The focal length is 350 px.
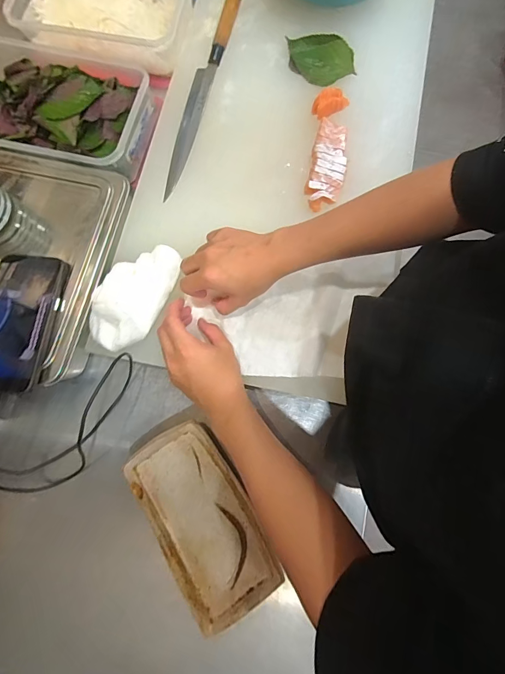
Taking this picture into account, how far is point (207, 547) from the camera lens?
0.475 meters

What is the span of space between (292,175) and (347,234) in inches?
7.65

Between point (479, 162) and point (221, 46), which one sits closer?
point (479, 162)

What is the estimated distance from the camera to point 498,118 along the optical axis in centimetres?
134.6

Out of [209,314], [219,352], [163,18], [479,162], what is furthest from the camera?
[163,18]

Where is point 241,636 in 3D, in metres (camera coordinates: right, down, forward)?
(-0.008, 0.372, 0.512)

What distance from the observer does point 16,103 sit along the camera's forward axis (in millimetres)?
492

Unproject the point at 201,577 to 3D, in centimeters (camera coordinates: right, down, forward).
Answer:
(-5.5, 27.4, 46.7)

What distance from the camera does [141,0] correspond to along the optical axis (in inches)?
20.50

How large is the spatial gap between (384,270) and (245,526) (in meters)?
0.371

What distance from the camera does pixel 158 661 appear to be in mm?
515

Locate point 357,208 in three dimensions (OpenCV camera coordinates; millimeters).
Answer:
(112, -137, 340)

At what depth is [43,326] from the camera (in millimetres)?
437

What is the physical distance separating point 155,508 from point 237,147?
497 mm

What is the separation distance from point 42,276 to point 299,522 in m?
0.398

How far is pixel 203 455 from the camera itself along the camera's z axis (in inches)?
18.75

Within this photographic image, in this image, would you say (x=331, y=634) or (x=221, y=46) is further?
(x=221, y=46)

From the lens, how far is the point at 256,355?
1.538 feet

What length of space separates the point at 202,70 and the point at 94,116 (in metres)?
0.180

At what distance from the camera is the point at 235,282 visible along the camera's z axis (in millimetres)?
394

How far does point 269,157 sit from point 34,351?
399 mm

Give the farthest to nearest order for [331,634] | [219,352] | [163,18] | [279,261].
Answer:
[163,18]
[219,352]
[279,261]
[331,634]

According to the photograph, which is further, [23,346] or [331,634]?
[23,346]
